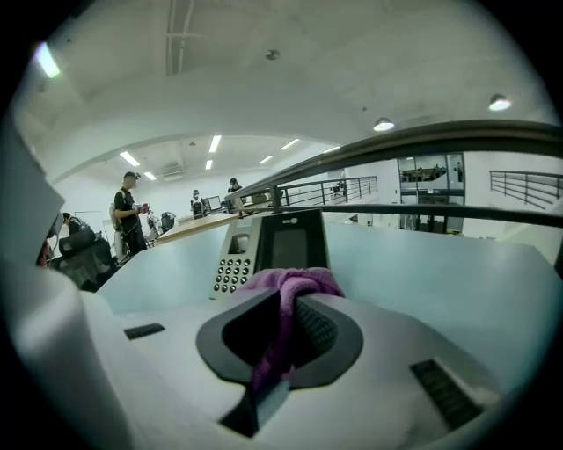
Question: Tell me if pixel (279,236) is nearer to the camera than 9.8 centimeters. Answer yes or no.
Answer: no

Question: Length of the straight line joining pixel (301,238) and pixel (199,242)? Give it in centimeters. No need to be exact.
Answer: 54 centimeters

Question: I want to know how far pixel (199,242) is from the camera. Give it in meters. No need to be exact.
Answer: 0.52 meters

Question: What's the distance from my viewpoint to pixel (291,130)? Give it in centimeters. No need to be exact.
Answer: 258 centimeters

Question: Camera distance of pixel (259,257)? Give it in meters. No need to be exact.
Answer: 0.17 meters

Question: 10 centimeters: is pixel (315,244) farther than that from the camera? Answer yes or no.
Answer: yes

